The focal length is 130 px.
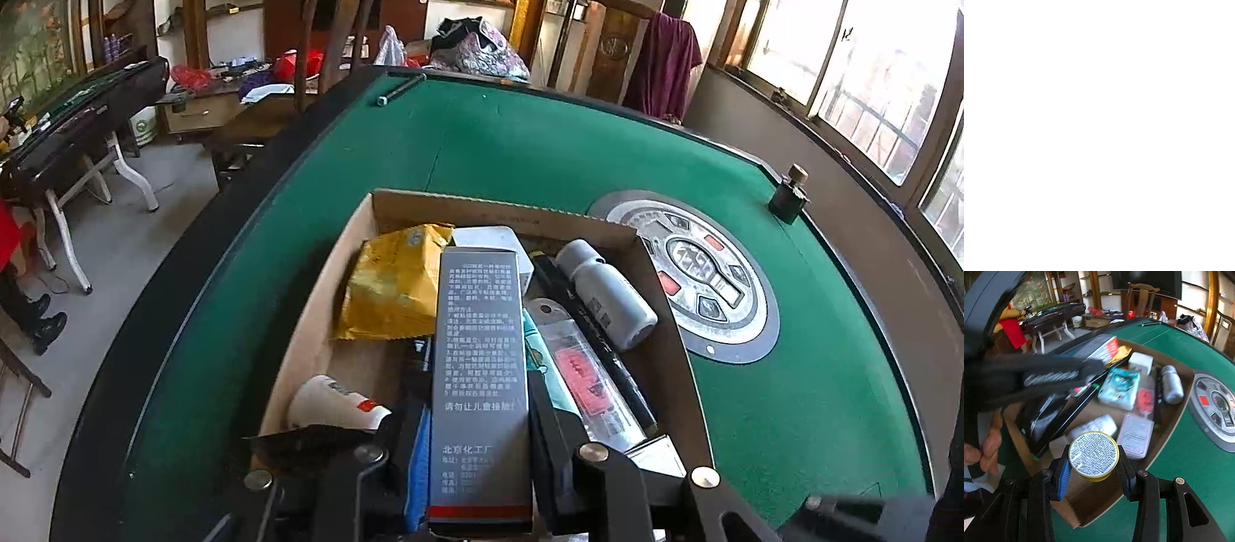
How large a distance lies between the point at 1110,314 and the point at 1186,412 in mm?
2579

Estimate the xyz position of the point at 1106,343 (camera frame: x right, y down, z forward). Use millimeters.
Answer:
(9, -76, 142)

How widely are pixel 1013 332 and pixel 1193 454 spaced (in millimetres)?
1863

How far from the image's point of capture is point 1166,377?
188 mm

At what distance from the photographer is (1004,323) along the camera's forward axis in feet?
3.072

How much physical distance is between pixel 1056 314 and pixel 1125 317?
3.051ft

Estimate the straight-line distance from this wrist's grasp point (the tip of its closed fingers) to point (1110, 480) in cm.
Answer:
4.5

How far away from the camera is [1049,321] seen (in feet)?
3.989

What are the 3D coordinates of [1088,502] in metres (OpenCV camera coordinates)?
(-0.011, 0.108, 0.114)

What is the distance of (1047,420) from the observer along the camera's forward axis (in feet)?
0.553

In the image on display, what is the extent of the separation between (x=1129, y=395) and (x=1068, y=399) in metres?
0.088

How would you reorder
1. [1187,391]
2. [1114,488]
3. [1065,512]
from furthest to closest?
1. [1187,391]
2. [1114,488]
3. [1065,512]

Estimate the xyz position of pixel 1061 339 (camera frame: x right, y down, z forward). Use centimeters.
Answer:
(-72.2, -131.1, 218.9)

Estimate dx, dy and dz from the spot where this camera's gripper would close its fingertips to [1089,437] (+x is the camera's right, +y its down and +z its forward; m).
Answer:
(-0.003, -0.018, -0.021)

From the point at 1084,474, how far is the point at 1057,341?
2.593 m

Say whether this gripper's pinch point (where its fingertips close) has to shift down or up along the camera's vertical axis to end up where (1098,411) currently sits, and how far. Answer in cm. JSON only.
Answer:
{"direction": "up", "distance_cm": 3.8}

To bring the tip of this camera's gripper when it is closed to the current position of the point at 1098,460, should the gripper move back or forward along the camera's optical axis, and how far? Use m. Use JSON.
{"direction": "back", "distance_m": 0.035}

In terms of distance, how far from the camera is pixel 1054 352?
0.328 m

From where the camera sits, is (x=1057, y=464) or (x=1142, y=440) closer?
(x=1057, y=464)

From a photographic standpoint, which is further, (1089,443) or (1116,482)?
(1116,482)

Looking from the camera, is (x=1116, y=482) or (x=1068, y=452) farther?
(x=1116, y=482)

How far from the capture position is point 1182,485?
0.185 ft

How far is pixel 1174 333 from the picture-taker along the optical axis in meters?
0.414

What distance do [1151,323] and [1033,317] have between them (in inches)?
54.45

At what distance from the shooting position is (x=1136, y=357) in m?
0.237

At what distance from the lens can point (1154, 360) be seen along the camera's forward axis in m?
0.244

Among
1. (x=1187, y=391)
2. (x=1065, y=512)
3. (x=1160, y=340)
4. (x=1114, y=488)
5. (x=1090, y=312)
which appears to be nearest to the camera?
(x=1065, y=512)
